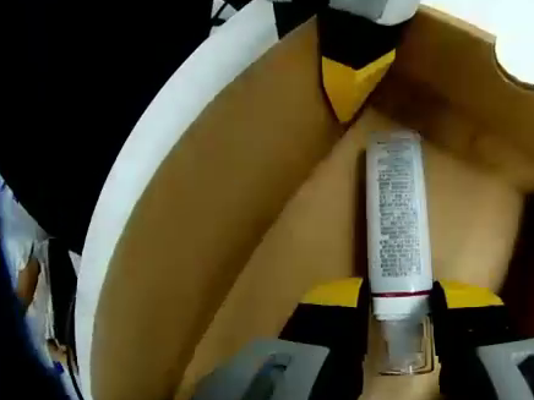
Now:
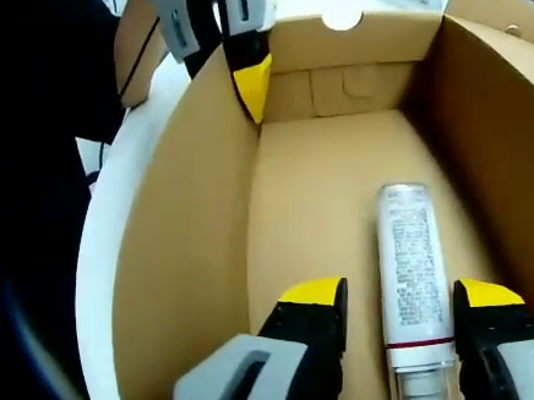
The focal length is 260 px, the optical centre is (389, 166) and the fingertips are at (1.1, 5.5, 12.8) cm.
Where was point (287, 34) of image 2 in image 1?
[430, 37]
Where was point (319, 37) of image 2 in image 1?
[474, 66]
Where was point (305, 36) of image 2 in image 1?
[455, 54]
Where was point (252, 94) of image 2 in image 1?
[342, 96]
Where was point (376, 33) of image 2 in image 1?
out of view
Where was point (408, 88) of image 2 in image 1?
out of view
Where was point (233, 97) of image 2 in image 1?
[314, 86]
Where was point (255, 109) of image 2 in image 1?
[342, 110]
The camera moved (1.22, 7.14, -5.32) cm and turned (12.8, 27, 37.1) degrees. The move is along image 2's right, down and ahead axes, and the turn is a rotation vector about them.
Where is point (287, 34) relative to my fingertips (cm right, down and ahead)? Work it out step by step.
Match in image 1: (430, 37)
Lens distortion: too large to triangulate
Depth: about 14.8 cm
Right of the camera: about -6.8 cm
Down from the camera: about -8.8 cm
Offset = (right, down, depth) - fingertips = (-6.8, -8.8, 14.8) - (1.1, 5.5, 12.8) = (-7.9, -14.3, 2.0) cm
Between the fingers? no
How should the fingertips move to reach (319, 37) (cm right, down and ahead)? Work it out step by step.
Match in image 1: (474, 66)
Lens distortion: too large to triangulate
Depth: about 15.6 cm
Right of the camera: about -4.8 cm
Down from the camera: about -8.8 cm
Offset = (right, down, depth) - fingertips = (-4.8, -8.8, 15.6) - (1.1, 5.5, 12.8) = (-5.9, -14.3, 2.8) cm
Between the fingers? no
